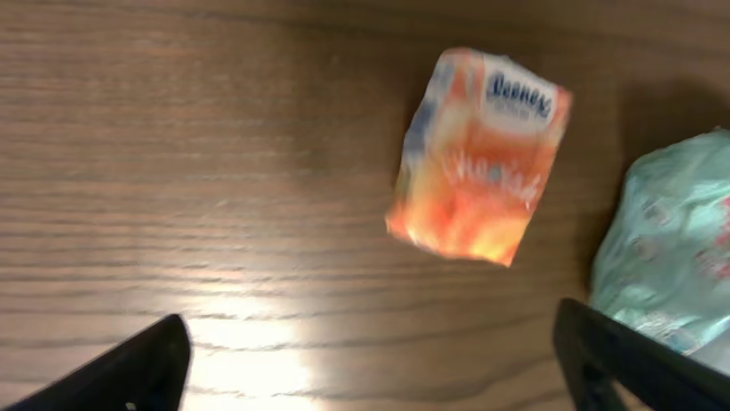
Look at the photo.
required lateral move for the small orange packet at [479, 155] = right
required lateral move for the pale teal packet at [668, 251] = right
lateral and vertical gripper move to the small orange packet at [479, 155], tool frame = 43 mm to the right and 30 mm up
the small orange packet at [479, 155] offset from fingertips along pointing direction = 60 mm
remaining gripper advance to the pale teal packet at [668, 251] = 60 mm
